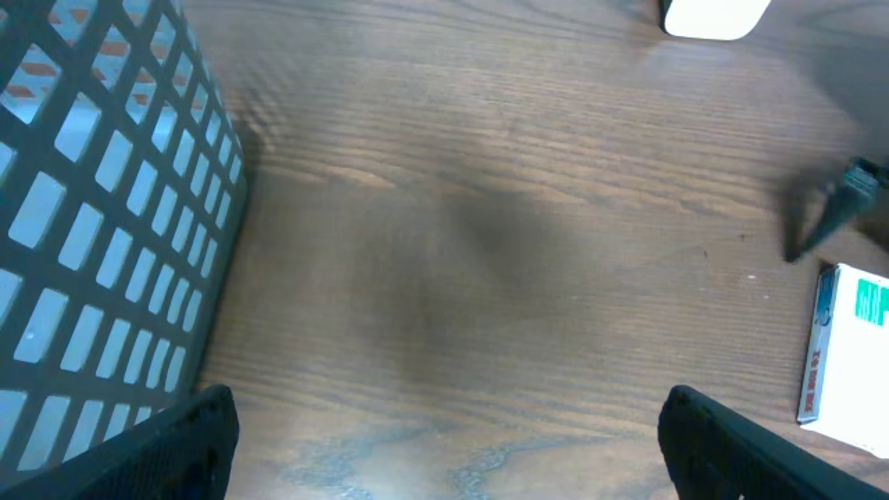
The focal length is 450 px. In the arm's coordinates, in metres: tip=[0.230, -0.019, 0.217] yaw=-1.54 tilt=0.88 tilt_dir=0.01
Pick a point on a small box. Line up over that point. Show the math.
Small box: at (843, 402)
Where the gripper would land: (432, 440)
Error right in the image ≈ 0.276 m
Error up in the image ≈ 0.027 m
Image right, in the arm's axes = (cos(yaw), sin(yaw)) = (cos(-1.54), sin(-1.54)) = (0.031, -1.000)
Image up, in the arm's axes = (-sin(yaw), cos(yaw)) = (1.000, 0.031)
Move = error right * image right + error up * image up = 0.276 * (0.031, -1.000) + 0.027 * (1.000, 0.031) = (0.036, -0.275) m
Goal = tip + move = (0.230, -0.019) + (0.036, -0.275) = (0.266, -0.294) m
Distance to move = sqrt(0.036^2 + (-0.275)^2) = 0.277 m
Lined up to begin with (within 0.02 m)? 0.277 >= 0.02, so no
